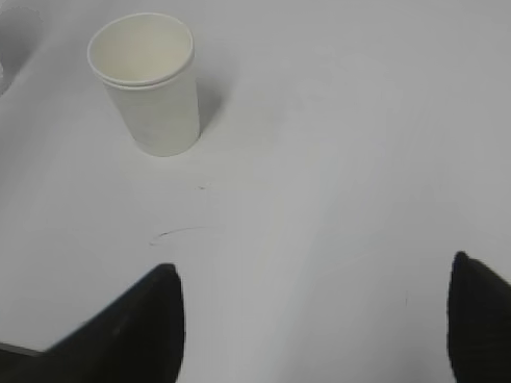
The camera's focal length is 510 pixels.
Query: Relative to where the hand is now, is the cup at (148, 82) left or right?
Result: Aligning the TCP with the cup at (148, 82) requires a shift to the left.
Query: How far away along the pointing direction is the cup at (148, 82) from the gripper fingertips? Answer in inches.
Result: Depth-wise, along the approach, the cup at (148, 82) lies in front of the fingers by 9.3 inches.
